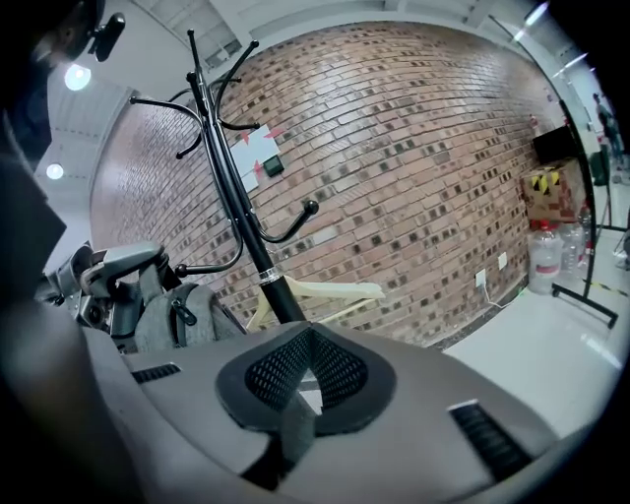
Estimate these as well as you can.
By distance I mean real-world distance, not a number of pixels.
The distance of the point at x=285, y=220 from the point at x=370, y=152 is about 522 millimetres.
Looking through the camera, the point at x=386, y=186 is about 620 millimetres away.
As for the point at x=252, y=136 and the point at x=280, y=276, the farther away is the point at x=252, y=136.
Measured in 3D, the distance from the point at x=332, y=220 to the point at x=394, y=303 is 535 millimetres.
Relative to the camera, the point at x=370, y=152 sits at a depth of 601 millimetres.
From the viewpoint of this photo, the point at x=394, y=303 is 703 millimetres away.
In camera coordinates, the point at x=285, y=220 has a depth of 710 millimetres.
